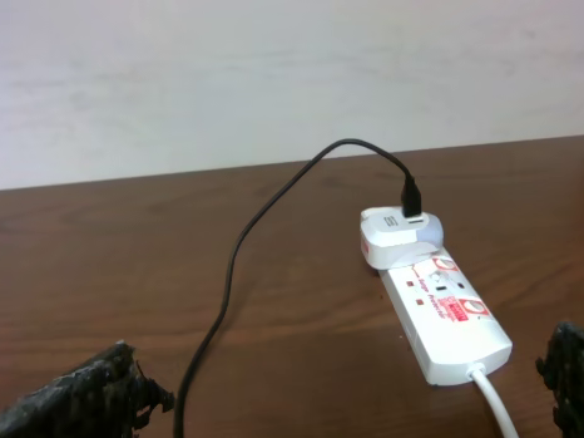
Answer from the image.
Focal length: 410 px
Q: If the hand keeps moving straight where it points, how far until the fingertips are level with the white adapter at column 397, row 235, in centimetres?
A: 23.9 centimetres
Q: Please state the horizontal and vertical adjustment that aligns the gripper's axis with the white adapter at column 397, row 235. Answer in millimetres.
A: right: 57 millimetres, down: 81 millimetres
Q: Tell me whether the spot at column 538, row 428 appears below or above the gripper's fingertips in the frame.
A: below
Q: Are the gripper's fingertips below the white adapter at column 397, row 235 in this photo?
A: yes
